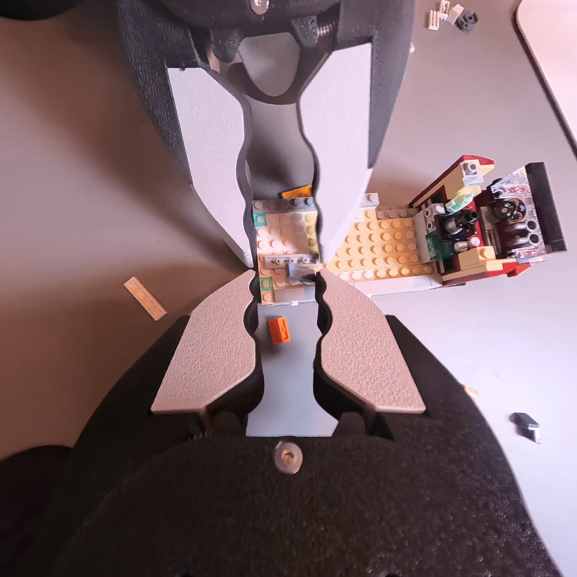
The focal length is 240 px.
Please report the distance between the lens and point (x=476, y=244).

12.8 cm

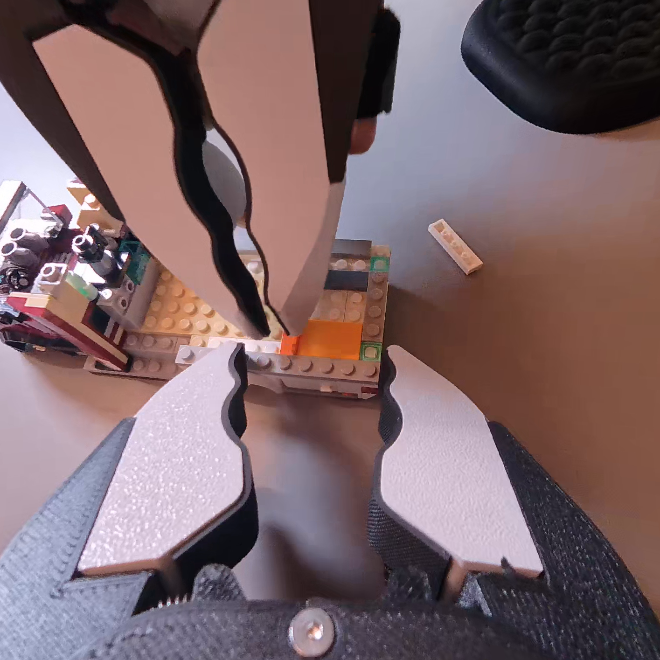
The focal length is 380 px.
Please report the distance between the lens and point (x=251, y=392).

16.5 cm

